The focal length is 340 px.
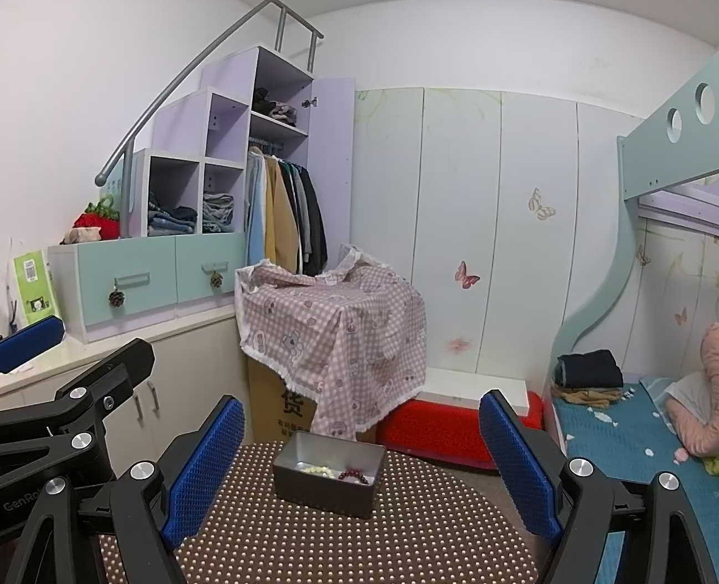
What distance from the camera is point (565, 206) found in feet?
4.604

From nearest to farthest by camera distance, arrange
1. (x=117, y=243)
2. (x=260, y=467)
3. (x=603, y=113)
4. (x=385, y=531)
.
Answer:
1. (x=385, y=531)
2. (x=260, y=467)
3. (x=117, y=243)
4. (x=603, y=113)

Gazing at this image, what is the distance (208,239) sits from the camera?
3.965 ft

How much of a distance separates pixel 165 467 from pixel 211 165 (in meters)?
1.362

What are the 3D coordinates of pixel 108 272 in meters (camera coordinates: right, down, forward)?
(-0.751, -0.070, 0.828)

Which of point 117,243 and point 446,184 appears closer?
point 117,243

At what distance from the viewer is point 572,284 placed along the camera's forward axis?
1.437 m

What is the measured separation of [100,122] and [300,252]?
3.676 ft

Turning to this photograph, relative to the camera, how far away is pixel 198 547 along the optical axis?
30.7 cm

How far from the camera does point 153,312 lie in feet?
3.312

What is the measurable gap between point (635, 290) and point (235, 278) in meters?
1.831

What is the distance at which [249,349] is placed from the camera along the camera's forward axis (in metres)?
1.210

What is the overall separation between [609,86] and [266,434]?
2.405 m

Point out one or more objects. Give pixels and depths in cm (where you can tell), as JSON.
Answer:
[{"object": "brown dotted cover", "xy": [342, 579], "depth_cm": 29.1}, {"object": "pale bead strand", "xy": [321, 469]}, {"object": "red bead bracelet", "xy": [354, 474]}]

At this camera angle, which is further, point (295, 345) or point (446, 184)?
point (446, 184)

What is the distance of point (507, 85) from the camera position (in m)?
1.415

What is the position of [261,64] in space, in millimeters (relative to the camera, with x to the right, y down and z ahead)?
(-485, -1149, 1397)

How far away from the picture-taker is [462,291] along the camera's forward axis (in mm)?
1668
